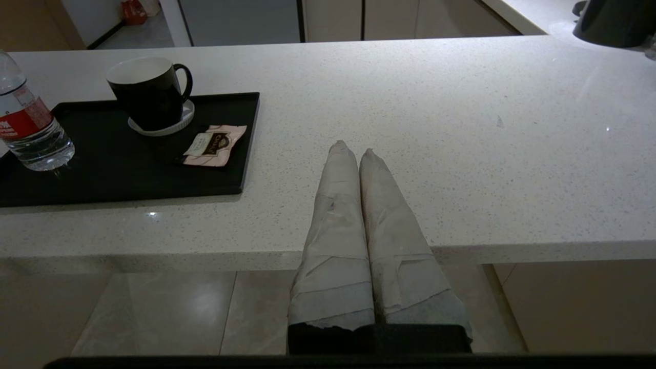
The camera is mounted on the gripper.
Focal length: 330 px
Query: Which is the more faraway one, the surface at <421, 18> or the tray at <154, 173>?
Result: surface at <421, 18>
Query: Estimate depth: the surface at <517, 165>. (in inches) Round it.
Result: 18
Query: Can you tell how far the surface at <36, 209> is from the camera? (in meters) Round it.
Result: 0.41
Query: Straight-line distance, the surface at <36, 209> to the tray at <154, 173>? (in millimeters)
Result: 141
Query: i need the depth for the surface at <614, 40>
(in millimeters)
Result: 708
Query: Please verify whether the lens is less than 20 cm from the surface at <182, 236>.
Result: No.
